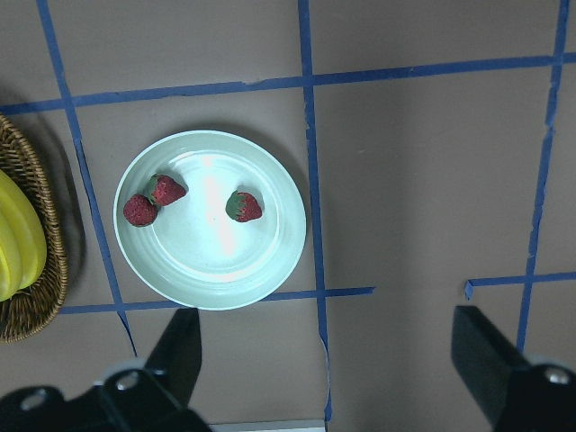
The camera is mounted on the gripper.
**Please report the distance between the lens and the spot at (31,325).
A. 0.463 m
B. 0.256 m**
A

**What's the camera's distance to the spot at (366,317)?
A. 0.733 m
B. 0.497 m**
B

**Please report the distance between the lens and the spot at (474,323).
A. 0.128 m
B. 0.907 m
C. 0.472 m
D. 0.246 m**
A

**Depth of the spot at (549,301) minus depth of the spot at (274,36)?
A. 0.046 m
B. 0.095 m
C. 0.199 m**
B

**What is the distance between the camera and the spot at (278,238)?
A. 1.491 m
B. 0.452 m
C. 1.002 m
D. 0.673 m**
B

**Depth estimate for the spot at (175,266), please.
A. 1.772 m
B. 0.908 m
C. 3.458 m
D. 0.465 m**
D

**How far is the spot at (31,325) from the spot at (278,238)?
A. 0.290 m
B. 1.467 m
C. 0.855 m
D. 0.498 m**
A

